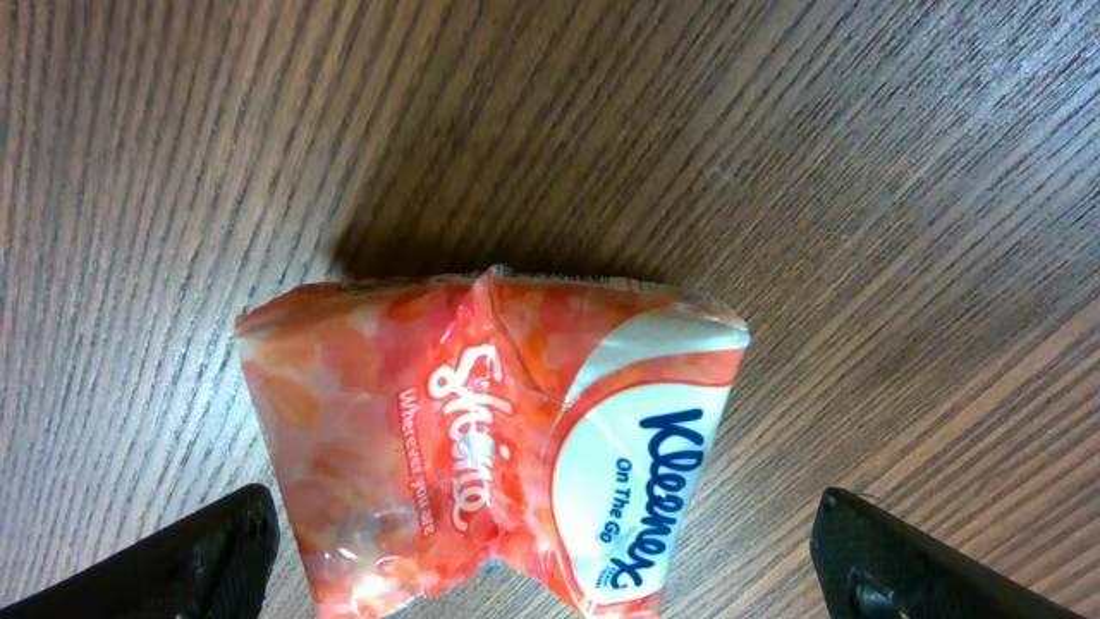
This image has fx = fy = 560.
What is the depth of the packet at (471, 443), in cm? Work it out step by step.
True span: about 6.0 cm
Edges: (269, 444), (711, 442)
Span in pixels = sqrt((711 - 269)^2 + (444 - 442)^2) = 442 px
Depth = focal length * true span / span in pixels = 560 * 6.0 / 442 = 7.6 cm
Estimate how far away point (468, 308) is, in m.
0.08
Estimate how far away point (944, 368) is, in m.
0.11
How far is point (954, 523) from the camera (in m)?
0.13
